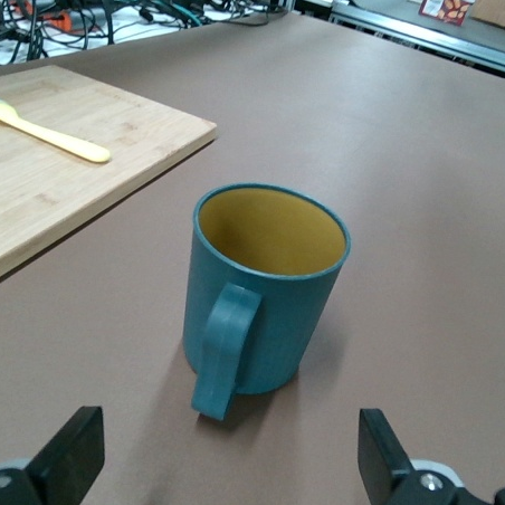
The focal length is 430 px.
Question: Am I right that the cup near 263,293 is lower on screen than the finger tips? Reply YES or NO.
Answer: NO.

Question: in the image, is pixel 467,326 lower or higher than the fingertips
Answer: Higher.

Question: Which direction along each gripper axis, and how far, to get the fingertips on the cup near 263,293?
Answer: Right by 1.1 cm, up by 4.1 cm and forward by 3.4 cm.

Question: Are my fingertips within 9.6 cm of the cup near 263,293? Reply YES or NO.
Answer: YES.

